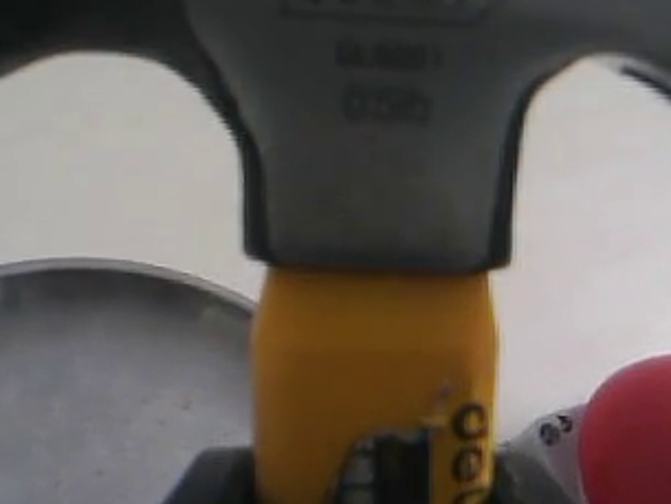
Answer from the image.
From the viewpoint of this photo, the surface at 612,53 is 90 mm away.
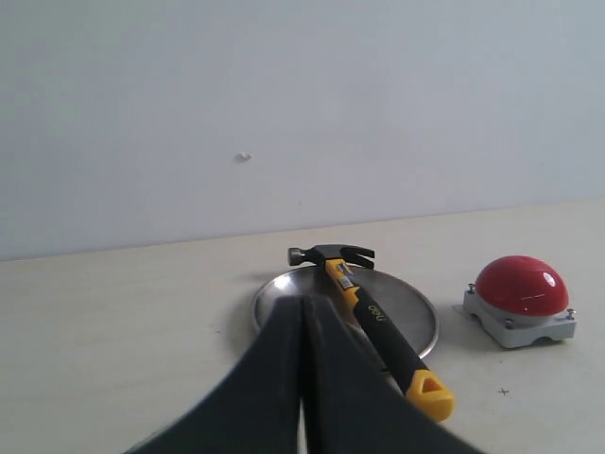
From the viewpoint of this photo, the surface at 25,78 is 569 mm away.
